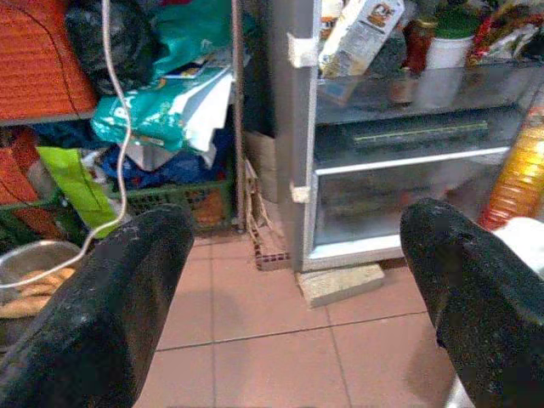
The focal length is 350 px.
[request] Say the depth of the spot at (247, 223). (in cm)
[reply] 101.7 centimeters
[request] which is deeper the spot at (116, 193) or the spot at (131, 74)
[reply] the spot at (116, 193)
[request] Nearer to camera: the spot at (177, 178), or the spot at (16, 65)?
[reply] the spot at (16, 65)
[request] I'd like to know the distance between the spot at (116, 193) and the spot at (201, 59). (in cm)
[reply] 39.7 centimeters
